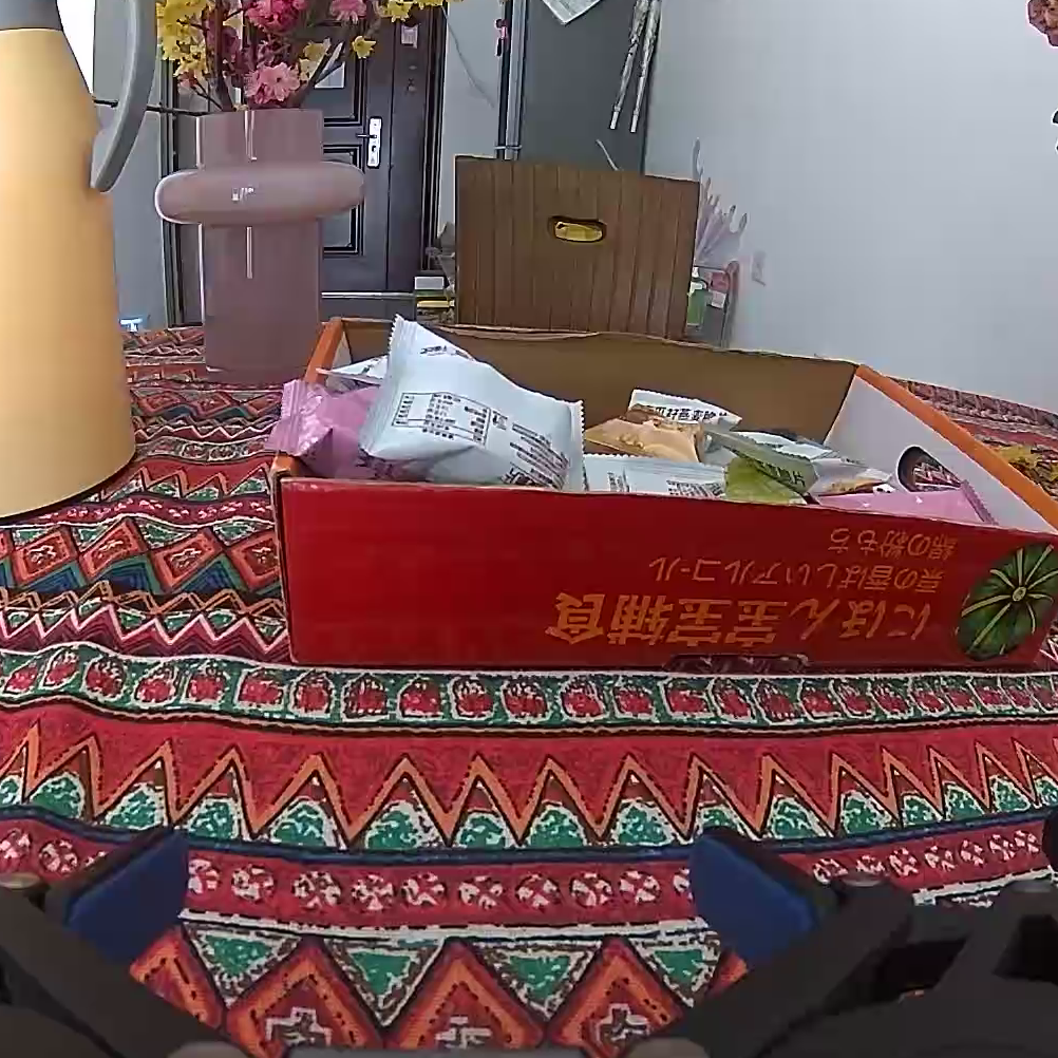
Operator: Between the white printed snack packet at (448, 418) and the pink vase at (260, 189), what's closest to the camera?
Robot: The white printed snack packet sits closer.
Operator: Estimate the physical length of the white printed snack packet at (448, 418) from the picture. A rough figure will do.
Robot: around 7 cm
Operator: So how far away from us is the red cardboard box at (400, 575) in this picture? A rough figure will do.
Robot: 25 cm, roughly.
